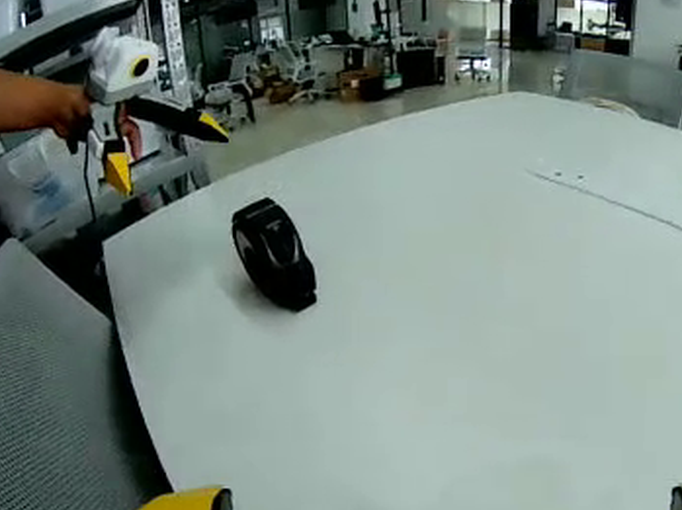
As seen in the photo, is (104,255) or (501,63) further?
(501,63)

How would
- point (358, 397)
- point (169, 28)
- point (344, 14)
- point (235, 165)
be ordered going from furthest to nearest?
1. point (344, 14)
2. point (235, 165)
3. point (169, 28)
4. point (358, 397)

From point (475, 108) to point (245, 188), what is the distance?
2.006 ft

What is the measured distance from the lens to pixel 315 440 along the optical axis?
10.15 inches

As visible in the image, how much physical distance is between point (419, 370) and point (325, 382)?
71mm

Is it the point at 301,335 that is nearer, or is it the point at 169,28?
the point at 301,335

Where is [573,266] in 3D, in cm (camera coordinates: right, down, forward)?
(22.7, 0.8, 36.1)

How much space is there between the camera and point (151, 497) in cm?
24.8

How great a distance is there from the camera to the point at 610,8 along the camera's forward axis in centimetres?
437.8

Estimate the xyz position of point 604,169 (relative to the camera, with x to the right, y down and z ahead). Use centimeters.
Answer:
(41.3, -15.2, 55.8)

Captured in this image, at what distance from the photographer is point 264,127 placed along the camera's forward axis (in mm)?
4352

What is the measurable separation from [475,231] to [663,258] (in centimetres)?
21.6

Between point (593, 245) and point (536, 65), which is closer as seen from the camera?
point (593, 245)

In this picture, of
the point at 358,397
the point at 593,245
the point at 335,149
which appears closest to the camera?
the point at 358,397

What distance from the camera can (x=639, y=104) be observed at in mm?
956

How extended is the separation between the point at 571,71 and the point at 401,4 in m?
5.192

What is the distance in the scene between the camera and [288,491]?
229 mm

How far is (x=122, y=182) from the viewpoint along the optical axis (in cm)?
35.2

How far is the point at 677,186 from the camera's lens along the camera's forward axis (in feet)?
1.591

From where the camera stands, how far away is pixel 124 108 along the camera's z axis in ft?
1.371

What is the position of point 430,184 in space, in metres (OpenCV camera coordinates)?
(0.124, -0.101, 0.572)

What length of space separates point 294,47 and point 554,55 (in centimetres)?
371.2

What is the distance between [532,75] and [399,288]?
18.378ft
